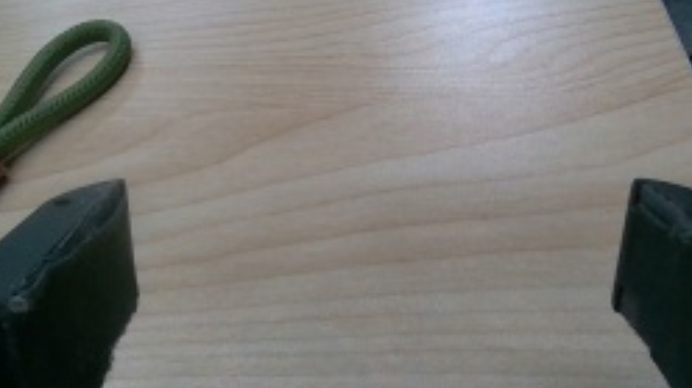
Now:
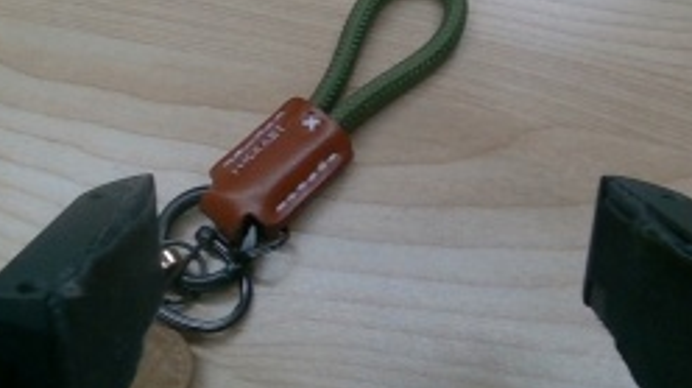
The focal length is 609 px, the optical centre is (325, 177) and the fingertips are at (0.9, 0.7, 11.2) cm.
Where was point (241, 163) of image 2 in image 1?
out of view
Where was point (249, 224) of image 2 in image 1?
out of view
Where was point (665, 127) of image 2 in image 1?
[287, 93]
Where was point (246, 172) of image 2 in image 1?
out of view
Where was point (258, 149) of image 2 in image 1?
out of view
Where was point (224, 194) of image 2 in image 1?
out of view
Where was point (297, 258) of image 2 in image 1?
out of view
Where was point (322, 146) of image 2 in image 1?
out of view
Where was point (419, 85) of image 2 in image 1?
[84, 110]
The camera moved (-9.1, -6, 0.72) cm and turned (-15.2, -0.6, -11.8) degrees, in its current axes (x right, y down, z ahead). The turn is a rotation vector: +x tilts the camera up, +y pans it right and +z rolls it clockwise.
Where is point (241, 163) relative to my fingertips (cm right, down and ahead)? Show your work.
In image 1: out of view, so can't triangulate
Depth by eye: about 15.3 cm
Right of the camera = (x - centre x) * depth / focal length = (241 - 325) * 15.3 / 609 = -2.1 cm
Down from the camera = (y - centre y) * depth / focal length = (163 - 177) * 15.3 / 609 = -0.4 cm
Offset = (right, down, depth) - fingertips = (-2.1, -0.4, 15.3) - (0.9, 0.7, 11.2) = (-3.0, -1.1, 4.1) cm
Would closing now pinch that exact spot? no
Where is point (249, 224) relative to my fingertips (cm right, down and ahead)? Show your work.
In image 1: out of view, so can't triangulate
Depth by eye: about 14.8 cm
Right of the camera = (x - centre x) * depth / focal length = (249 - 325) * 14.8 / 609 = -1.8 cm
Down from the camera = (y - centre y) * depth / focal length = (224 - 177) * 14.8 / 609 = 1.1 cm
Offset = (right, down, depth) - fingertips = (-1.8, 1.1, 14.8) - (0.9, 0.7, 11.2) = (-2.7, 0.4, 3.6) cm
Would closing now pinch that exact spot? no
